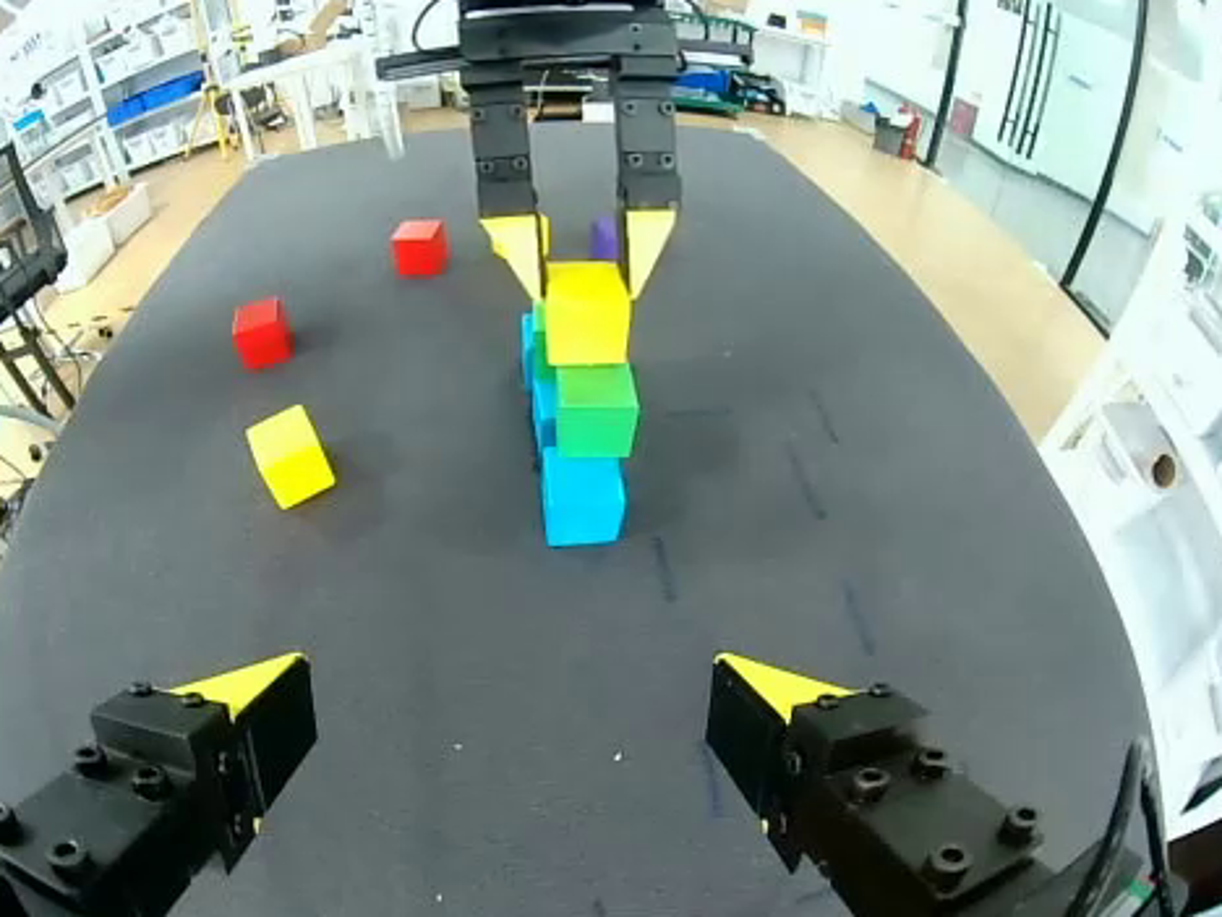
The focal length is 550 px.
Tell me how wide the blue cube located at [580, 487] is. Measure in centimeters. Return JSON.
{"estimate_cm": 3.1}
